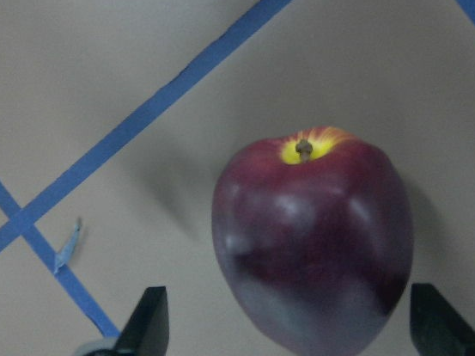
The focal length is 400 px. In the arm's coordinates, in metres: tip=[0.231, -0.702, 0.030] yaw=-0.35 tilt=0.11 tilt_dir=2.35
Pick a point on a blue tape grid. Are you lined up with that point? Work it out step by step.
Blue tape grid: at (21, 222)
Where the gripper would land: (286, 294)
Error right in the image: about -0.139 m
Error up in the image: about 0.020 m
Image right, in the arm's axes = (cos(yaw), sin(yaw)) = (cos(-0.35), sin(-0.35)) = (0.939, -0.343)
Image up, in the arm's axes = (-sin(yaw), cos(yaw)) = (0.343, 0.939)
Move = error right * image right + error up * image up = -0.139 * (0.939, -0.343) + 0.020 * (0.343, 0.939) = (-0.124, 0.066) m
Target = tip + move = (0.231, -0.702) + (-0.124, 0.066) = (0.107, -0.636) m
Length of the move = sqrt((-0.124)^2 + 0.066^2) = 0.140 m
Lined up (within 0.02 m)? 0.140 >= 0.02, so no
